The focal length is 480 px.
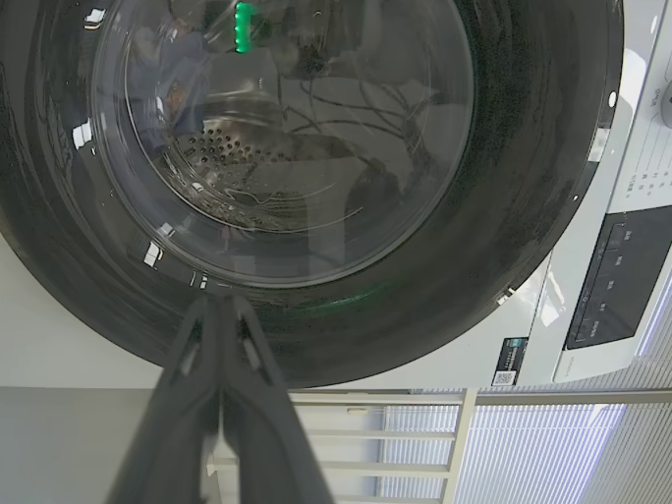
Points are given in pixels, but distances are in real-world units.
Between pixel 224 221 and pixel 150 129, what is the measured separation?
9.7cm

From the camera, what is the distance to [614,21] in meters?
0.28

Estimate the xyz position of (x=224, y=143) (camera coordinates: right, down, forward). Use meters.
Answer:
(-0.087, -0.085, 0.363)

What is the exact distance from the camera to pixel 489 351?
0.48 metres

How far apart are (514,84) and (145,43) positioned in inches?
9.86

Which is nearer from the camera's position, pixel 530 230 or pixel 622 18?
pixel 622 18

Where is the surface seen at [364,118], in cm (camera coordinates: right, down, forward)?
(2.1, -9.9, 36.0)

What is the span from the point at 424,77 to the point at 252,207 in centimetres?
16.1

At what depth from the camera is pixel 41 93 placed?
11.32 inches

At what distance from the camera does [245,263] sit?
0.40 m

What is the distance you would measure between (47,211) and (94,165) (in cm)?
5.0

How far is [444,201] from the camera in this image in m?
0.38

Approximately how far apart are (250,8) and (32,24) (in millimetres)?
146

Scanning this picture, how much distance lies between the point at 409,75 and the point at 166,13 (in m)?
0.18

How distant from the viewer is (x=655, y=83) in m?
0.35

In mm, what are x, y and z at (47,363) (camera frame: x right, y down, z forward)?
(-296, 118, 450)

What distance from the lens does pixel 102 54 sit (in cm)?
31.0

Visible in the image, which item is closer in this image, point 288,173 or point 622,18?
point 622,18

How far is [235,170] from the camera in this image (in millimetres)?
374

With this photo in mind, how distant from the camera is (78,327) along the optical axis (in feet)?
1.40
